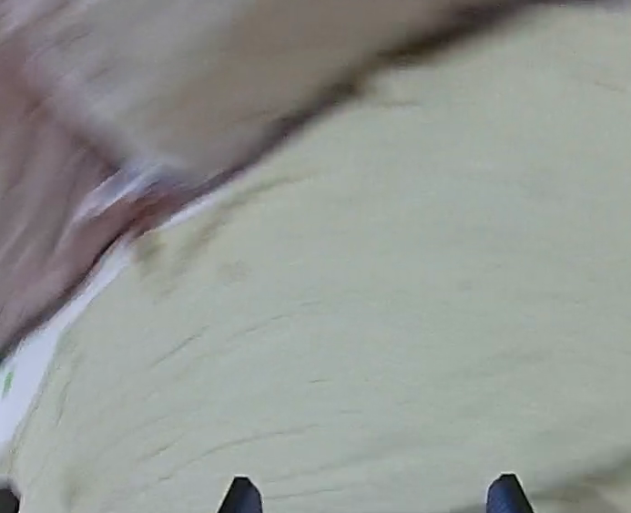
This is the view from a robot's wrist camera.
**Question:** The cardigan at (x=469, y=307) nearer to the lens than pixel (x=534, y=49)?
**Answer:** Yes

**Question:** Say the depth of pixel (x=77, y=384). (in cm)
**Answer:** 33.0 cm

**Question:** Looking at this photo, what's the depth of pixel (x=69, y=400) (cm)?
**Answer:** 32.8 cm

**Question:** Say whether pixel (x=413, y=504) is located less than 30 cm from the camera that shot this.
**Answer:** Yes

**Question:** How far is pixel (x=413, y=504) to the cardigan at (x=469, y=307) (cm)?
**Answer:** 6.2 cm

